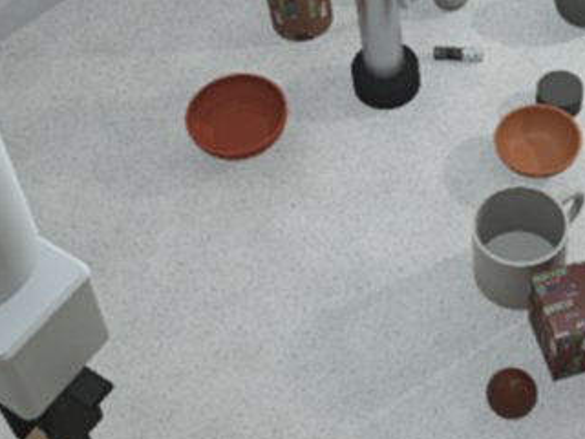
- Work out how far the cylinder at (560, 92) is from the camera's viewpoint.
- approximately 1.10 m
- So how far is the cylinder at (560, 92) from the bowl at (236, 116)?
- approximately 0.32 m
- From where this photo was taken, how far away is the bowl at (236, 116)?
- approximately 1.17 m
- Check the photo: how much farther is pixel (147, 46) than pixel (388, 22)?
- approximately 0.18 m
